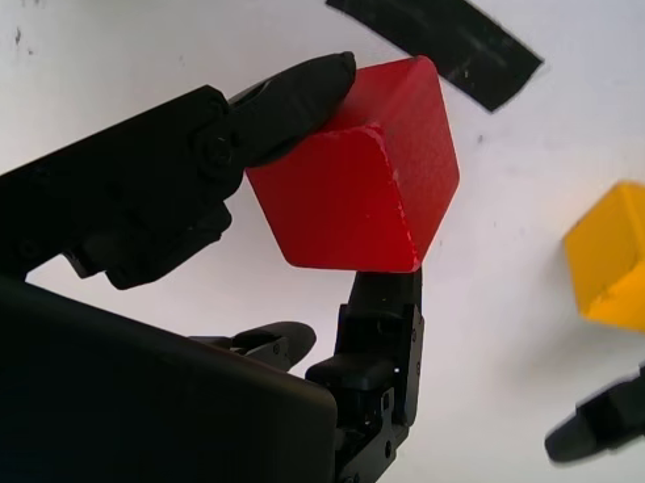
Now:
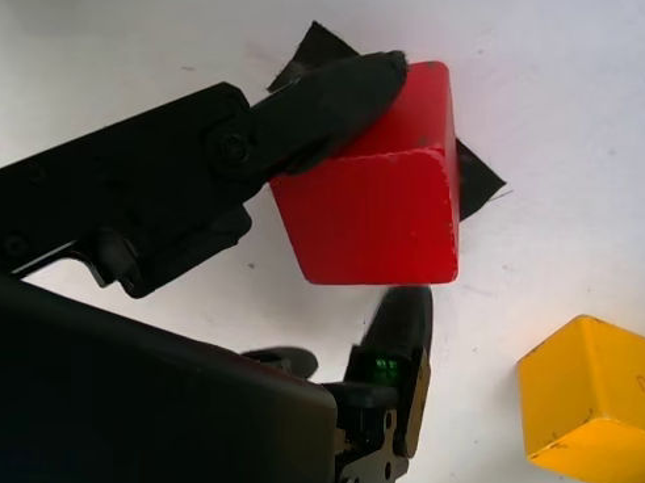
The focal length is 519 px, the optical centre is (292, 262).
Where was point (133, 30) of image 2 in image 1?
out of view
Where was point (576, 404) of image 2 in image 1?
[621, 257]
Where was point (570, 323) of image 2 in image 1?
[611, 191]
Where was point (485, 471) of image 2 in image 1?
[537, 355]
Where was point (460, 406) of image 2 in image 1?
[511, 291]
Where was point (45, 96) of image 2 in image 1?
[123, 39]
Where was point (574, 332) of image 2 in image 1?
[615, 199]
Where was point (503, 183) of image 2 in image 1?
[540, 61]
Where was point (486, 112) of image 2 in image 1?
out of view
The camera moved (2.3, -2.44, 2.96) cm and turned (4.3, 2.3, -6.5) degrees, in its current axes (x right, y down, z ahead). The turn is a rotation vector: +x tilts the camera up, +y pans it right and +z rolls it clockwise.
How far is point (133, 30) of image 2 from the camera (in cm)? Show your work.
In image 1: out of view, so can't triangulate
Estimated depth ≈ 17.0 cm
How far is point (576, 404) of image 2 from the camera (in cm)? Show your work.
In image 1: (621, 257)
Lens distortion: small
With the camera's turn undone = (621, 257) rotated by (-4.3, -2.3, 6.5) degrees = (590, 331)
Shift in y = 331 - 404 = -73 px
Pixels from centre = 331 - 262 = 69 px
Depth = (focal length · move down - pixels from centre · move ahead) / shift = (519 · (-2.44) - 69 · 2.96) / (-73) = (-1266.36 - 204.24) / (-73) = -1470.6 / (-73) = 20.1 cm
